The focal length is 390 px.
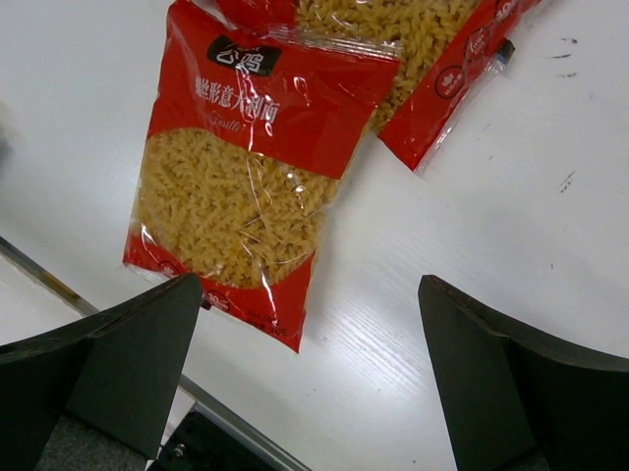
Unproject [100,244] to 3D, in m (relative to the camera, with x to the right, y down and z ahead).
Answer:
(-0.206, 0.011, 0.355)

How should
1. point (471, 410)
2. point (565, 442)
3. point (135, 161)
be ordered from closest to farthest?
point (565, 442) < point (471, 410) < point (135, 161)

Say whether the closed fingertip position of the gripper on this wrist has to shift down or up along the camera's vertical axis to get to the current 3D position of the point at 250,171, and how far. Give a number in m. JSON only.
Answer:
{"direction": "up", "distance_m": 0.061}

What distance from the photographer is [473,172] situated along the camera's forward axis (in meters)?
0.291

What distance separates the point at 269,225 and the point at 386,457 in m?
0.245

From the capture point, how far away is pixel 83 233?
1.166ft

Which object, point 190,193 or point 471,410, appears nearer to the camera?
point 471,410

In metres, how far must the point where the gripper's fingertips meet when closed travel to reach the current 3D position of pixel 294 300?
0.143

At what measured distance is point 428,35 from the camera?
24.1 cm

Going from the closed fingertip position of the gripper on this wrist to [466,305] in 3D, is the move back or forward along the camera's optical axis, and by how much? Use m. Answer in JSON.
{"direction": "back", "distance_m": 0.042}

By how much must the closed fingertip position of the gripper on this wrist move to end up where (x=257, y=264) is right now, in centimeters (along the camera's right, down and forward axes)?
(-4.2, 0.4, 13.0)

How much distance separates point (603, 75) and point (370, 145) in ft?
0.550

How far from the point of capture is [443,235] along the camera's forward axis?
30.3 cm

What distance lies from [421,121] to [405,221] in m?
0.079

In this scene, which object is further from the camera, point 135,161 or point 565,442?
point 135,161

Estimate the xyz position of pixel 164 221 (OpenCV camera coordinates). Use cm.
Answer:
(-12.4, -0.9, 30.1)

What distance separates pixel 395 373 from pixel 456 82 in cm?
23.6

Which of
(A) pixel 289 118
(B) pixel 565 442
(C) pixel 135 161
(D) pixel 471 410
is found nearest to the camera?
(B) pixel 565 442

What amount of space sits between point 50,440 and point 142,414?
3.5 centimetres

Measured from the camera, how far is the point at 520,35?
26.8 centimetres

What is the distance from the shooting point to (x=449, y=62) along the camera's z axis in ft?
0.797

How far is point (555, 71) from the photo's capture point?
269 mm

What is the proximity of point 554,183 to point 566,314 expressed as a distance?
0.104 meters

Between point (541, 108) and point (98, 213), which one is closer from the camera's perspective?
point (541, 108)

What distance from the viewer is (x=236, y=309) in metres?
0.289

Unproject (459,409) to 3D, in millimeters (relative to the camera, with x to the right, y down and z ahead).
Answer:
(37, 49, 105)

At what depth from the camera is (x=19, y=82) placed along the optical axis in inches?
13.29
